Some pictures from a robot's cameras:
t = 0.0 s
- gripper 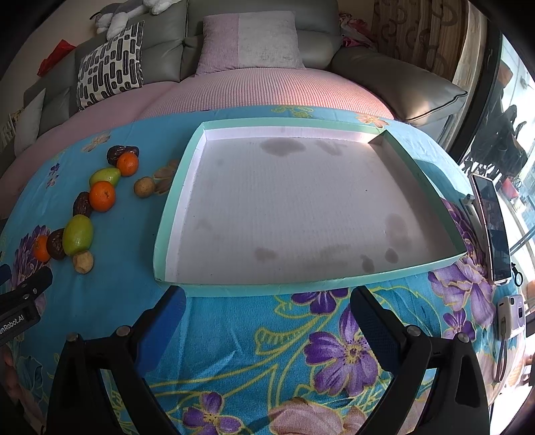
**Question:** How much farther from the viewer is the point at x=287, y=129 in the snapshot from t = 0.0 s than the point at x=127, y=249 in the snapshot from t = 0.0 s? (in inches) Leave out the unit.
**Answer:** 4.0

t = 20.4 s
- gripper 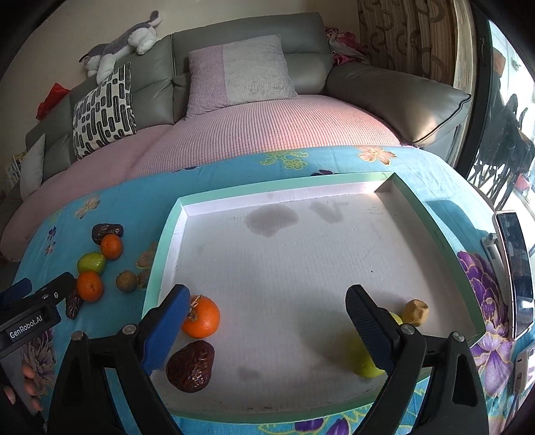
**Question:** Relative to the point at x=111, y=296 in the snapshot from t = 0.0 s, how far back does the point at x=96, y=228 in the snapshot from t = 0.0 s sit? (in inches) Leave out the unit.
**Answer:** 1.7

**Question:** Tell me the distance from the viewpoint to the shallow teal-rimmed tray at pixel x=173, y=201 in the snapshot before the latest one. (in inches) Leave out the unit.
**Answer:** 7.0

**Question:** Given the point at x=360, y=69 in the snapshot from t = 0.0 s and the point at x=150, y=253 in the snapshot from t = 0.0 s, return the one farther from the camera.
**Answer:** point at x=360, y=69 in the snapshot from t = 0.0 s

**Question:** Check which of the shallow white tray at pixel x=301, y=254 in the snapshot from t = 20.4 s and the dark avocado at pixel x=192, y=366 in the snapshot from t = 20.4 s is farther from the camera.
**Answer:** shallow white tray

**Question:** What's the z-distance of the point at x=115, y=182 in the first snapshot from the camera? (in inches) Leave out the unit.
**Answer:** 8.7

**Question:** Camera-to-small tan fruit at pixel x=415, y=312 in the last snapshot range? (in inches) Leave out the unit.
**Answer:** 4.8

